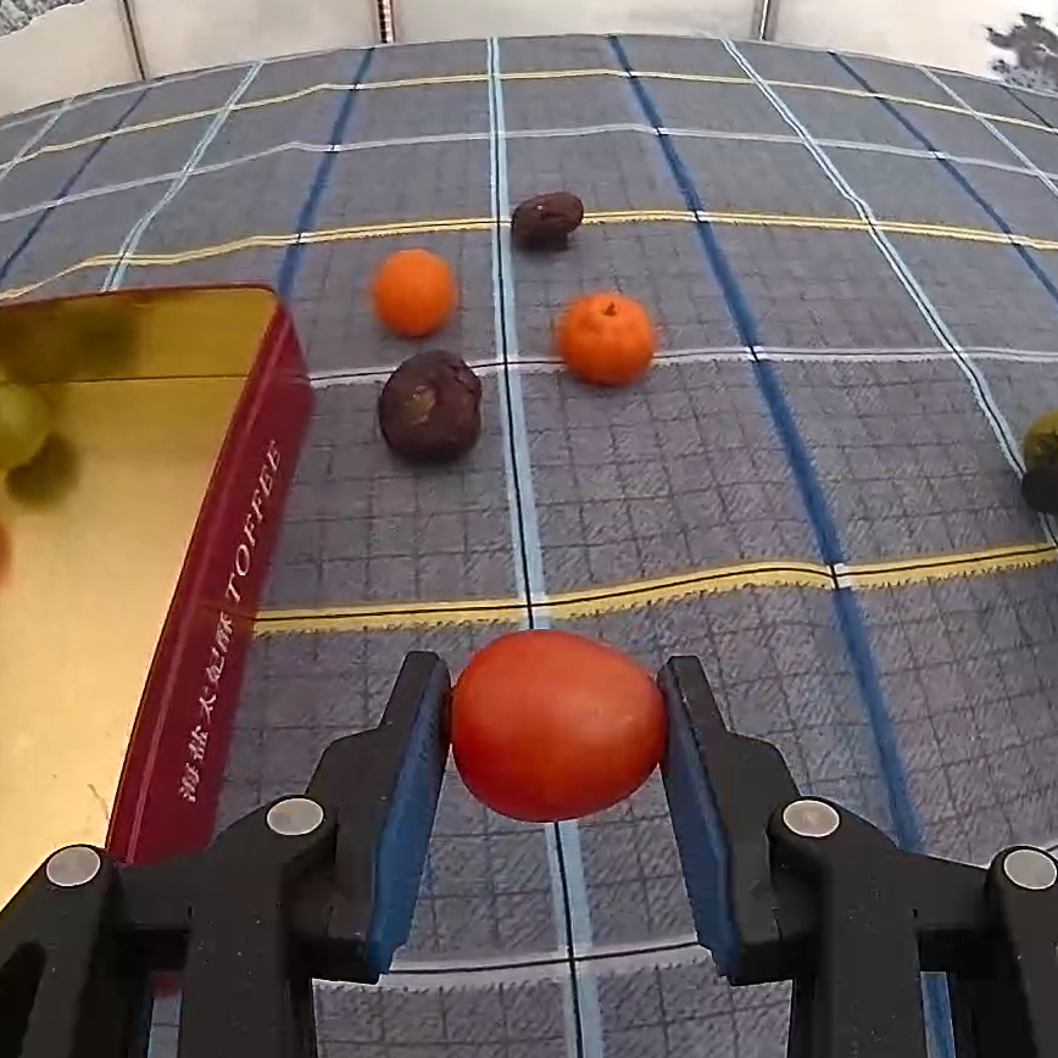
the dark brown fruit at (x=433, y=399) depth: 25 cm
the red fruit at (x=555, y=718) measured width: 3 cm
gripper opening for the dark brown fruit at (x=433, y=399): 4 cm
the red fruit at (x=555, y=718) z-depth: 10 cm
